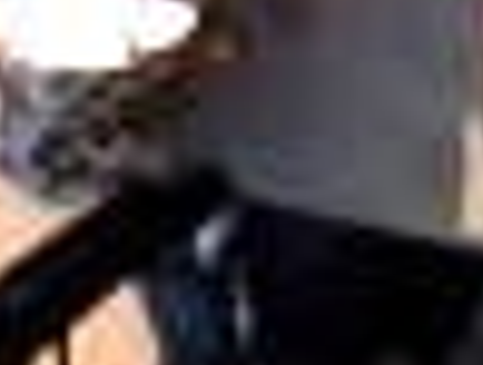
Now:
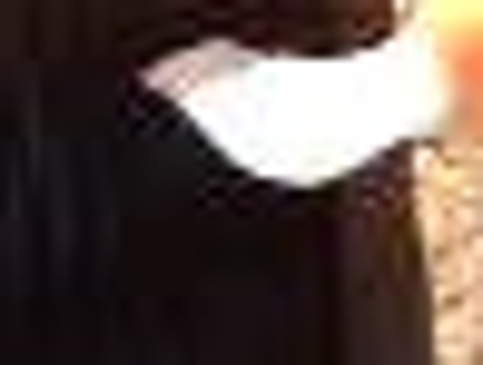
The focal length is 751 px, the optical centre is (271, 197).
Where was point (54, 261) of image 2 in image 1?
out of view
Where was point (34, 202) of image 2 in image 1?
out of view
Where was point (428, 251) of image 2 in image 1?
out of view
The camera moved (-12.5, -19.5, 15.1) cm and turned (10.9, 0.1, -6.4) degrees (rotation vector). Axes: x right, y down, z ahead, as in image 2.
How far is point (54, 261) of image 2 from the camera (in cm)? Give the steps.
In image 1: out of view, so can't triangulate
Estimated depth ≈ 10.2 cm
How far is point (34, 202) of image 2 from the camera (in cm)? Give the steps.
In image 1: out of view, so can't triangulate
Estimated depth ≈ 9.8 cm
